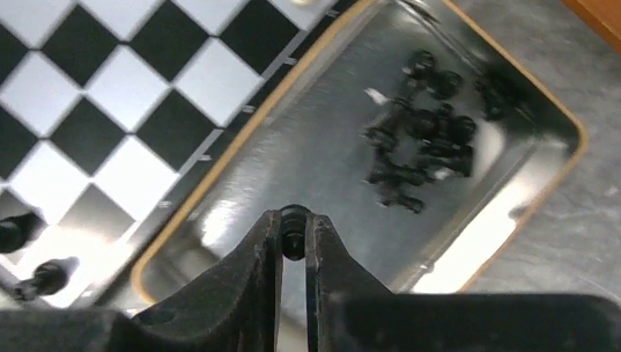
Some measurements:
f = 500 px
### What depth does the camera see the surface at (287, 182) at?
approx. 10.6 in

### How far does the surface at (86, 287) sit from the surface at (56, 196)?
approx. 2.0 in

### In the actual world, the surface at (301, 195) is how far from the surface at (21, 57)?
approx. 6.2 in

### What's the z-distance of the surface at (270, 58) from the camera?
approx. 9.8 in

### Say the depth of the surface at (21, 57).
approx. 9.8 in

### Find the real distance, not the image one, between the surface at (270, 58) and the surface at (47, 89).
approx. 4.4 in

### Is the surface at (47, 89) out past 22 in from the camera? True or false?
false

